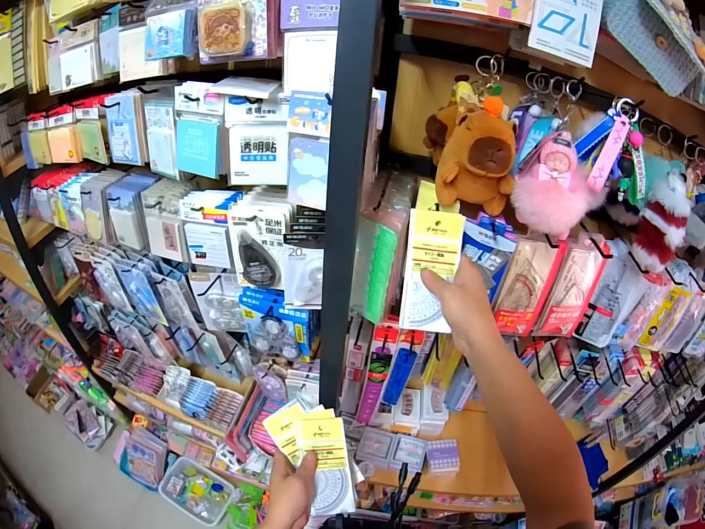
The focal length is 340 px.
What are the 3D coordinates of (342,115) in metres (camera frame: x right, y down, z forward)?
(-0.008, -0.125, 0.263)

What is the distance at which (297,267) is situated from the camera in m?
0.48

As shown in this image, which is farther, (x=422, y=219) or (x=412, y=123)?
(x=412, y=123)

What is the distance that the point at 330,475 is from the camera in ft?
1.28

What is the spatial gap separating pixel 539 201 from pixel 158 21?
1.659 feet

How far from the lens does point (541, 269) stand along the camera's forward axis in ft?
1.46

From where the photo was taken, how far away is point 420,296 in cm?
38.7

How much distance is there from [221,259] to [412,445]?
0.72 metres

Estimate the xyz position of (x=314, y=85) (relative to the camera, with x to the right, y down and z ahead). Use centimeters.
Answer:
(-4.3, -20.2, 34.2)

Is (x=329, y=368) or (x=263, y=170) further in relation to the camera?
(x=329, y=368)

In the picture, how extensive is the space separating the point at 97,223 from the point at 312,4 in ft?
1.88

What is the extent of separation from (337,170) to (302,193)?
11.2 centimetres

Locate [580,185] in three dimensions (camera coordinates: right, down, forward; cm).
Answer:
(25.5, -8.8, 30.9)

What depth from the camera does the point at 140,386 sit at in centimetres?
86.4

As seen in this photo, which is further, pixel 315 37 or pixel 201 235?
pixel 201 235

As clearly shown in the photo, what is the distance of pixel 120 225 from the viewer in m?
0.54

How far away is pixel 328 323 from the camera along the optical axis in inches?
16.49

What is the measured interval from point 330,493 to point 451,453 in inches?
21.36

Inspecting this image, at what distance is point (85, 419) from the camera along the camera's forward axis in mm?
1213

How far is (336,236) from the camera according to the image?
13.14 inches

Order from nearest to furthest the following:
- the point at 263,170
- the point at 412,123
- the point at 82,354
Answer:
1. the point at 263,170
2. the point at 412,123
3. the point at 82,354

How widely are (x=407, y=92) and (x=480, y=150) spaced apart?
261 millimetres

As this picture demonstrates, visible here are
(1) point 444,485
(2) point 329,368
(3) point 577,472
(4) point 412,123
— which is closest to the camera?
(3) point 577,472
